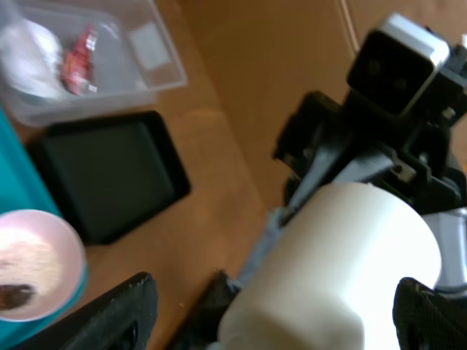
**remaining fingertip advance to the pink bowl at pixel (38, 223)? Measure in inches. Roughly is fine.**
10 in

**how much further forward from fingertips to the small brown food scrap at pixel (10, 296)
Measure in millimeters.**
178 mm

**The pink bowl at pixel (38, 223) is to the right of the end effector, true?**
no

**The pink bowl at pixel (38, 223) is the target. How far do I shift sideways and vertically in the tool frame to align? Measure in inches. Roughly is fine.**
11 in left; 6 in down

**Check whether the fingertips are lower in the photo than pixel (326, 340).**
no

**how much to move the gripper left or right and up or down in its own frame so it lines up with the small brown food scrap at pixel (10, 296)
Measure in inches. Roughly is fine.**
11 in left; 8 in down

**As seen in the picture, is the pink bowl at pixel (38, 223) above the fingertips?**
yes

